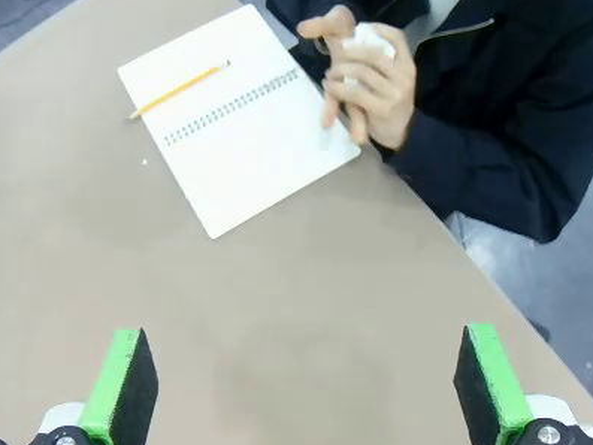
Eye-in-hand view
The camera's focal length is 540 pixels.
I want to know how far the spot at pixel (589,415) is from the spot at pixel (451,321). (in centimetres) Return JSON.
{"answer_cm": 21.1}
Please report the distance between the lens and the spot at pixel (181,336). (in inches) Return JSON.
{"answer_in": 23.1}
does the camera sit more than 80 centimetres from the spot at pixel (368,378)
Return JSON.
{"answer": false}
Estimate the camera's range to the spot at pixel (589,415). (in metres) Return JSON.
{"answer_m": 0.554}
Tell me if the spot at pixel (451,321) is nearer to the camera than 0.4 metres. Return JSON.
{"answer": false}
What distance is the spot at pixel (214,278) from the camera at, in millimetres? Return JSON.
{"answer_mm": 609}
